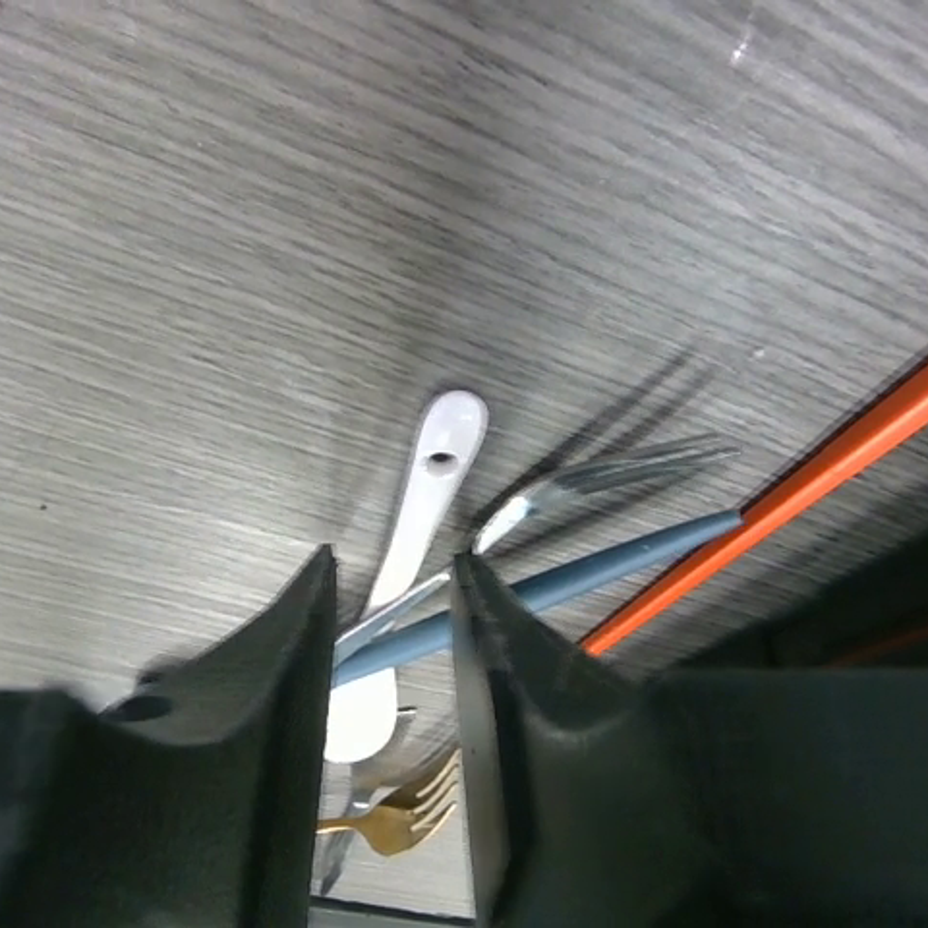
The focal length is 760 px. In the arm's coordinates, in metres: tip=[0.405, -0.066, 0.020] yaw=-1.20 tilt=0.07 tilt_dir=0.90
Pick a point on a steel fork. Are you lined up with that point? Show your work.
Steel fork: at (609, 472)
Spot straight below the gripper: (400, 551)
Error right in the picture ~ 0.038 m
Error up in the picture ~ 0.023 m
Picture right, in the arm's axes = (cos(yaw), sin(yaw)) = (cos(-1.20), sin(-1.20)) = (0.362, -0.932)
Picture up, in the arm's axes = (-sin(yaw), cos(yaw)) = (0.932, 0.362)
Move = error right * picture right + error up * picture up = 0.038 * (0.362, -0.932) + 0.023 * (0.932, 0.362) = (0.035, -0.027) m
New position = tip + move = (0.405, -0.066) + (0.035, -0.027) = (0.440, -0.093) m
Length of the move = sqrt(0.035**2 + (-0.027)**2) = 0.044 m
Lined up (within 0.02 m)? 0.044 >= 0.02, so no
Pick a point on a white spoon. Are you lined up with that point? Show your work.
White spoon: at (435, 484)
Spot straight below the gripper: (400, 551)
Error right in the picture ~ 0.007 m
Error up in the picture ~ 0.021 m
Picture right, in the arm's axes = (cos(yaw), sin(yaw)) = (cos(-1.20), sin(-1.20)) = (0.362, -0.932)
Picture up, in the arm's axes = (-sin(yaw), cos(yaw)) = (0.932, 0.362)
Move = error right * picture right + error up * picture up = 0.007 * (0.362, -0.932) + 0.021 * (0.932, 0.362) = (0.022, 0.001) m
New position = tip + move = (0.405, -0.066) + (0.022, 0.001) = (0.427, -0.065) m
Length of the move = sqrt(0.022**2 + 0.001**2) = 0.022 m
Lined up (within 0.02 m)? 0.022 >= 0.02, so no
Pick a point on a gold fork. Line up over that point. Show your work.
Gold fork: at (397, 824)
Spot straight below the gripper: (400, 551)
Error right in the picture ~ -0.002 m
Error up in the picture ~ -0.145 m
Picture right, in the arm's axes = (cos(yaw), sin(yaw)) = (cos(-1.20), sin(-1.20)) = (0.362, -0.932)
Picture up, in the arm's axes = (-sin(yaw), cos(yaw)) = (0.932, 0.362)
Move = error right * picture right + error up * picture up = -0.002 * (0.362, -0.932) + (-0.145) * (0.932, 0.362) = (-0.136, -0.051) m
New position = tip + move = (0.405, -0.066) + (-0.136, -0.051) = (0.269, -0.117) m
Length of the move = sqrt((-0.136)**2 + (-0.051)**2) = 0.145 m
Lined up to begin with (within 0.02 m)? 0.145 >= 0.02, so no
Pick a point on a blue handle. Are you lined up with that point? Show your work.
Blue handle: at (621, 561)
Spot straight below the gripper: (400, 551)
Error right in the picture ~ 0.043 m
Error up in the picture ~ 0.003 m
Picture right, in the arm's axes = (cos(yaw), sin(yaw)) = (cos(-1.20), sin(-1.20)) = (0.362, -0.932)
Picture up, in the arm's axes = (-sin(yaw), cos(yaw)) = (0.932, 0.362)
Move = error right * picture right + error up * picture up = 0.043 * (0.362, -0.932) + 0.003 * (0.932, 0.362) = (0.018, -0.039) m
New position = tip + move = (0.405, -0.066) + (0.018, -0.039) = (0.423, -0.105) m
Length of the move = sqrt(0.018**2 + (-0.039)**2) = 0.043 m
Lined up (within 0.02 m)? 0.043 >= 0.02, so no
